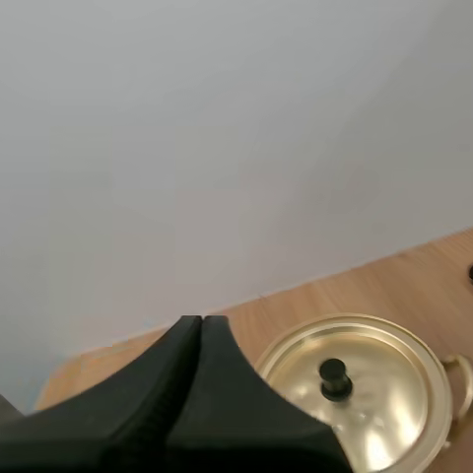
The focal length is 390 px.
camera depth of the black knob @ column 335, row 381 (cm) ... 30.1
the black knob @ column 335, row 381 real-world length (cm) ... 3.3
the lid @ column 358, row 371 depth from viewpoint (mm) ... 325
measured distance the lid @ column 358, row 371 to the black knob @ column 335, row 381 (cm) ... 3.5
